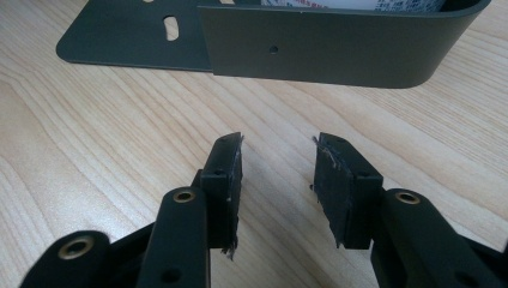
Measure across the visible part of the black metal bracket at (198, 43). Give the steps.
True size: about 21.3 cm
Edges: (59, 43), (453, 43)
Apparent size = 453 - 59 = 394 px
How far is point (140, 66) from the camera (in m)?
0.15
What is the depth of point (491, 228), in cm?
9.9
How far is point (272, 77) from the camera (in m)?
0.14
